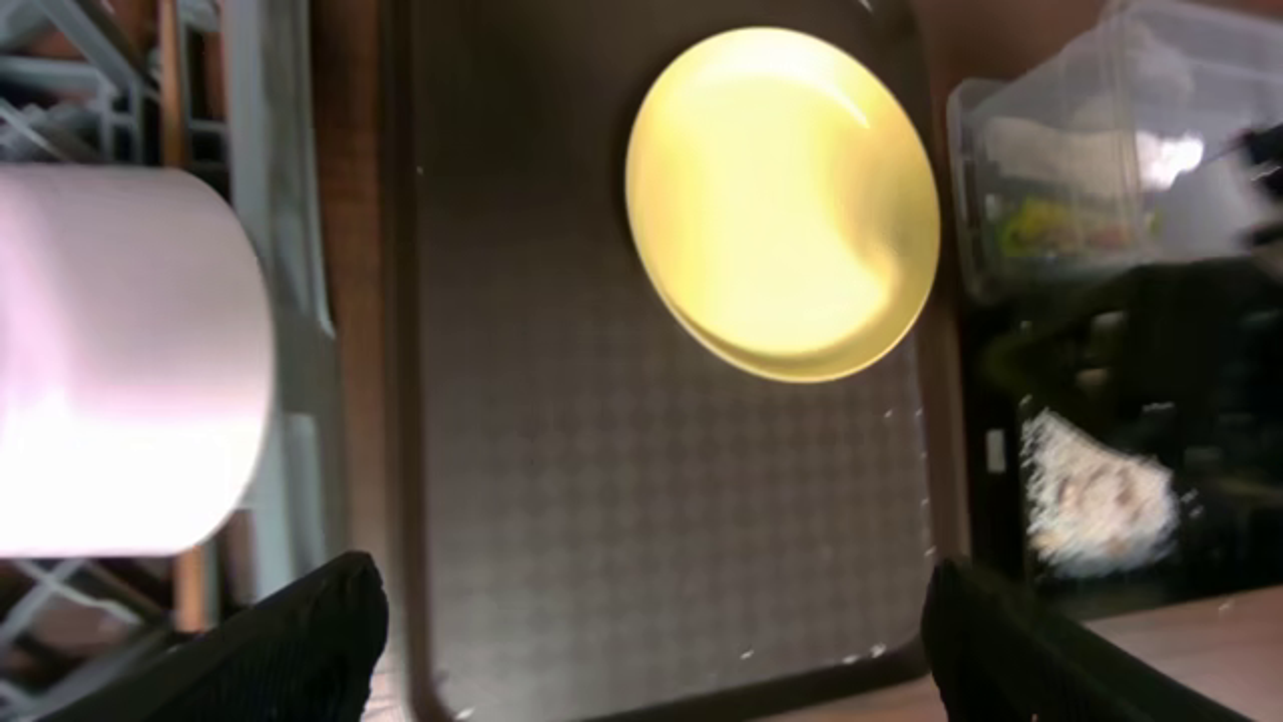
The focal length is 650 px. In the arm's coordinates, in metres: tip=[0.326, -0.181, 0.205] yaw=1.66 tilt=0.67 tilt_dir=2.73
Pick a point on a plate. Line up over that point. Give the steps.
Plate: at (782, 187)
Spot straight below the gripper: (477, 487)
Gap right in the picture ≈ 0.154 m
Gap up in the picture ≈ 0.157 m
Picture right, in the arm's axes = (cos(yaw), sin(yaw)) = (cos(1.66), sin(1.66)) = (-0.089, 0.996)
Picture up, in the arm's axes = (-sin(yaw), cos(yaw)) = (-0.996, -0.089)
Move = gap right * picture right + gap up * picture up = 0.154 * (-0.089, 0.996) + 0.157 * (-0.996, -0.089) = (-0.170, 0.139) m
Goal = tip + move = (0.326, -0.181) + (-0.170, 0.139) = (0.156, -0.042) m
Distance to move = sqrt((-0.170)^2 + 0.139^2) = 0.220 m
Lined up already (within 0.02 m)? 0.220 >= 0.02, so no
